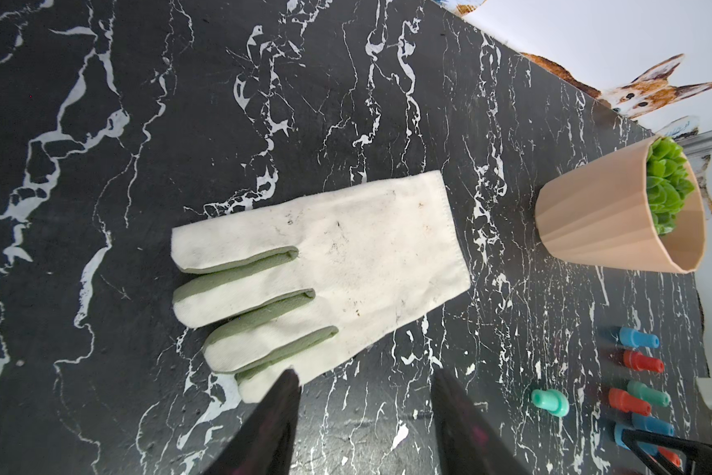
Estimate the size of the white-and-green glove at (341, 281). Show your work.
Actual span ≈ 25.7 cm
Opposite edges: (182, 323), (461, 251)
Apparent span = √((461 - 182)² + (323 - 251)²) = 288 px
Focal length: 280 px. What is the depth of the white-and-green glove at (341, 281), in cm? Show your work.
Depth = focal length · actual span / apparent span = 280 · 25.7 / 288 = 25.0 cm
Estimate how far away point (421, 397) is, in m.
0.269
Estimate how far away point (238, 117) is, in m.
0.229
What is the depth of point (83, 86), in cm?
18.8
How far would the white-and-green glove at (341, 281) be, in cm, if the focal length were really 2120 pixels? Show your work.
Depth = focal length · actual span / apparent span = 2120 · 25.7 / 288 = 189.2 cm
